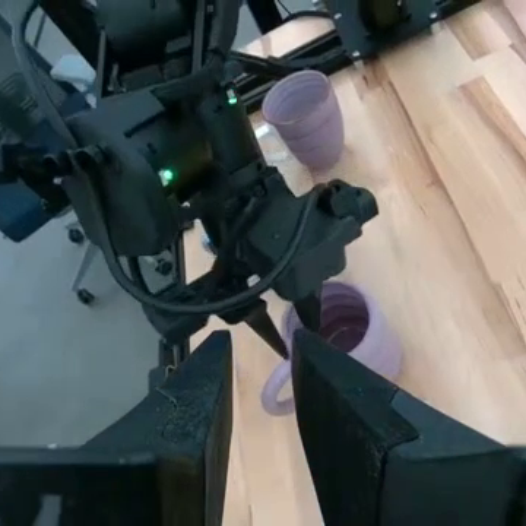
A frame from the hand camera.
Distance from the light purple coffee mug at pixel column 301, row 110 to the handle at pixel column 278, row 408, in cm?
35.7
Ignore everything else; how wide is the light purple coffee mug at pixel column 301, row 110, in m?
0.075
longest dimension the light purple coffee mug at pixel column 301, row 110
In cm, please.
11.5
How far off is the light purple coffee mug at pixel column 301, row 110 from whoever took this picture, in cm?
57.9
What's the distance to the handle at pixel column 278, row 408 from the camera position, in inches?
16.8
